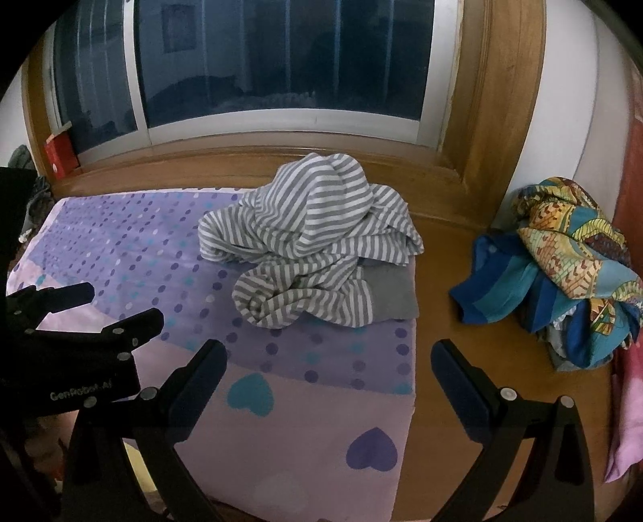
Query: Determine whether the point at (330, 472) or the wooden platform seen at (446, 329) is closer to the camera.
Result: Should be the point at (330, 472).
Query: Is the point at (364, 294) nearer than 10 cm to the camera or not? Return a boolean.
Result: False
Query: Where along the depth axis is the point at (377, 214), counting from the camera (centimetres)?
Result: 27 cm from the camera.
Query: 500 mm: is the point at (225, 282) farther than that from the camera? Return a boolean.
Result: False
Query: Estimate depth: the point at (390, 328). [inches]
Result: It's roughly 9 in from the lens.
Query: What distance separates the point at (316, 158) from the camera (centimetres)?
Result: Around 21 cm.
